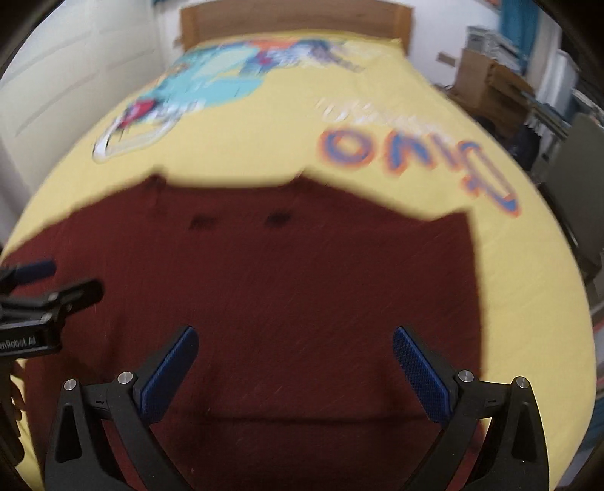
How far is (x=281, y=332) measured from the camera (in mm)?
156

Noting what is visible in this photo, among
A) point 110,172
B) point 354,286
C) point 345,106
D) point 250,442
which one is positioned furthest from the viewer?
point 345,106

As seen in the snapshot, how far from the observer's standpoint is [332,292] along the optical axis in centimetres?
17.0

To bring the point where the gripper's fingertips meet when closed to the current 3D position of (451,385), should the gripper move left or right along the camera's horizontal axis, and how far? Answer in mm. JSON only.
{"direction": "right", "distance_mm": 51}

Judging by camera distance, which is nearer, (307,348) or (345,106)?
(307,348)

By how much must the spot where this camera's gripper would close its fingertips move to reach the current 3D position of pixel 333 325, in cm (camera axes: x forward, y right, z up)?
(2.8, 2.4, -1.0)

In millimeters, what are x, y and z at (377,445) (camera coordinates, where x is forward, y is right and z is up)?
(113, 54, -126)

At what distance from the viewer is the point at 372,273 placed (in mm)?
177

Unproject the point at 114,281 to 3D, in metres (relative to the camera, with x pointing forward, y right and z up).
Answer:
(0.176, -0.179, -0.022)

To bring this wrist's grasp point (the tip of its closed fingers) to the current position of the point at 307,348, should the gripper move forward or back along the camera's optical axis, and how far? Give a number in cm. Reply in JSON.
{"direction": "forward", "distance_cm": 2.1}

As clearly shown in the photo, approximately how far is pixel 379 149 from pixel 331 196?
14.3cm

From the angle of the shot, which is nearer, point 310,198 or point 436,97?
point 310,198

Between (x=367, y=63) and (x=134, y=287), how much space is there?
1136 millimetres

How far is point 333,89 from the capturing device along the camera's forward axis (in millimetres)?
455

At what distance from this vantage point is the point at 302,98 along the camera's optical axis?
40.5cm

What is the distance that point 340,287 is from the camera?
17.2 cm

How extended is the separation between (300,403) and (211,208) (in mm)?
188

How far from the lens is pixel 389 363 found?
0.142 metres

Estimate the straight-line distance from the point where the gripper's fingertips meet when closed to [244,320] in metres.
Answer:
0.051

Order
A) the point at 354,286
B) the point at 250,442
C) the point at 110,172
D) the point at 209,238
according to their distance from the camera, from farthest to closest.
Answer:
the point at 110,172, the point at 209,238, the point at 354,286, the point at 250,442

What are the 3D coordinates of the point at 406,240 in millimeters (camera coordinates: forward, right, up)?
(189, 95, 16)

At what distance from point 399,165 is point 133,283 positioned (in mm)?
330

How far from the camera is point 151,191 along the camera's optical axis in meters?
0.224

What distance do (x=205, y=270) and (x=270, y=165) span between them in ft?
0.491

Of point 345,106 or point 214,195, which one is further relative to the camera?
point 345,106

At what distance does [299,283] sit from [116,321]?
0.168 m

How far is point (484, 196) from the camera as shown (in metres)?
0.243
